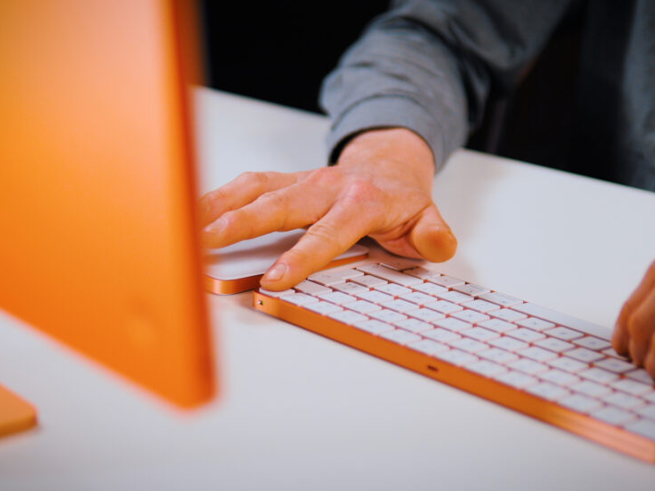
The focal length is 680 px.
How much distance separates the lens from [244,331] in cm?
44

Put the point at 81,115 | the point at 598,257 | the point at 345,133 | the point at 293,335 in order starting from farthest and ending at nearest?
the point at 345,133, the point at 598,257, the point at 293,335, the point at 81,115

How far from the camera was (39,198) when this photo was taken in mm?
221

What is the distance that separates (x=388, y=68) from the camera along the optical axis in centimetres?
89

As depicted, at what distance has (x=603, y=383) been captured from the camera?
0.38 meters

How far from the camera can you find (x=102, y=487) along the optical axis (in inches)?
11.6

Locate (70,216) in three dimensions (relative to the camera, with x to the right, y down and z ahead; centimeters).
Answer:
(-8, -1, 21)

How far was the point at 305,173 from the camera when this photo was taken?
24.9 inches

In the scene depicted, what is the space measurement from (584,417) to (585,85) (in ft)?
3.15

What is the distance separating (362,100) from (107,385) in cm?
54

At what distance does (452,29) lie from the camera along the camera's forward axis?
100cm

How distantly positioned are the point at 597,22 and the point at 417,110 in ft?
1.68

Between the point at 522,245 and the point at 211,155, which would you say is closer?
the point at 522,245

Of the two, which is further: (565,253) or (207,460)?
(565,253)

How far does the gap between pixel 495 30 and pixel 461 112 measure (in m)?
0.18

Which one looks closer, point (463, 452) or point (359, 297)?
point (463, 452)

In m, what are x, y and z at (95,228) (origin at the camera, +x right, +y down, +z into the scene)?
(-0.07, -0.01, 0.21)

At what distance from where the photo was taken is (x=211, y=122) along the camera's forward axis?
36.7 inches

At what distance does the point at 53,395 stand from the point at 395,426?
18 cm

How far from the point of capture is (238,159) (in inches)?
30.5

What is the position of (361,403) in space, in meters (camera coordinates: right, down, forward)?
(0.02, 0.09, 0.37)

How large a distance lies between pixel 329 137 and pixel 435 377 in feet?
1.53

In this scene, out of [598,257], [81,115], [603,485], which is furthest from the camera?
[598,257]
